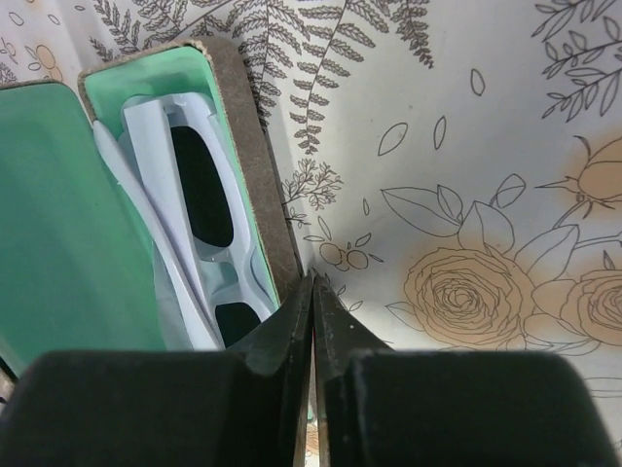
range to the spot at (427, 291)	12.9 centimetres
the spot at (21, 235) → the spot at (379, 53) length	12.8 centimetres
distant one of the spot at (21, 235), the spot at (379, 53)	the spot at (21, 235)
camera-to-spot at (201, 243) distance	15.3 centimetres
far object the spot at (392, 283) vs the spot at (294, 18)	the spot at (392, 283)
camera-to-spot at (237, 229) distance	14.3 centimetres
